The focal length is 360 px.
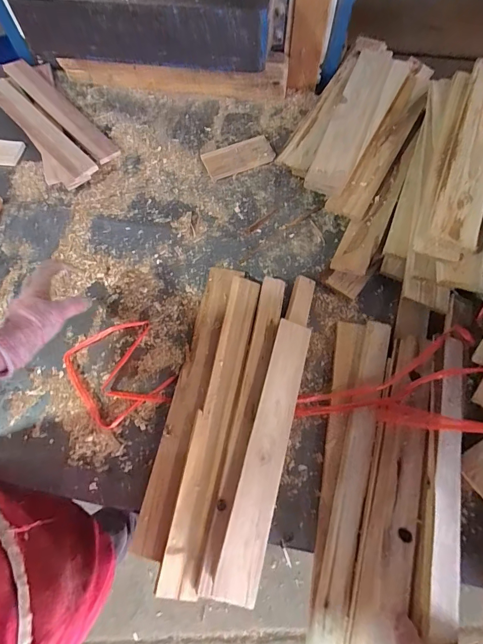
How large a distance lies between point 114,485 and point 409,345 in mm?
524

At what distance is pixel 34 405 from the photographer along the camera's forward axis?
625 mm

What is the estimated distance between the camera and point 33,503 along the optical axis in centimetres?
62.1

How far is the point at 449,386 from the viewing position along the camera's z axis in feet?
1.81

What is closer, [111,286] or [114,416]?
[114,416]

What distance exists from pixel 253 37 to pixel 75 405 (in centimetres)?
75.2

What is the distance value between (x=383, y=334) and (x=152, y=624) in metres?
1.04

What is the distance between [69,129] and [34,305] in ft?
1.94

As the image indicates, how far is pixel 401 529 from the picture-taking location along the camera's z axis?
51.9cm

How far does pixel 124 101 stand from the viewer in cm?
89.6

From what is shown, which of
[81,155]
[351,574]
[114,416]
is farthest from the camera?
[81,155]

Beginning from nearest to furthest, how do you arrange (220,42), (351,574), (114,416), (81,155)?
(351,574)
(114,416)
(220,42)
(81,155)

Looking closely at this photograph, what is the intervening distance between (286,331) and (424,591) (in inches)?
14.88

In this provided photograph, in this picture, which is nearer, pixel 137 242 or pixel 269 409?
pixel 269 409

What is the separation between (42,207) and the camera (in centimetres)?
77.2

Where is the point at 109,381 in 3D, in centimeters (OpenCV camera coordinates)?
(-23.5, 10.3, 63.9)

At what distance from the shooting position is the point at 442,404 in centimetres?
54.9

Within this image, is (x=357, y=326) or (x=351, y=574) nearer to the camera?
(x=351, y=574)

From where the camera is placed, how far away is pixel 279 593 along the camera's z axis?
1092 mm

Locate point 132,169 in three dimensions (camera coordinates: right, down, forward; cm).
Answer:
(-25.9, -36.5, 81.1)

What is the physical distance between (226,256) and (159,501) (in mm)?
445

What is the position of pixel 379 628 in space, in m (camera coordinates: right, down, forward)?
(0.171, 0.379, 0.489)

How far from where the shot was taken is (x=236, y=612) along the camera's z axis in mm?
1078
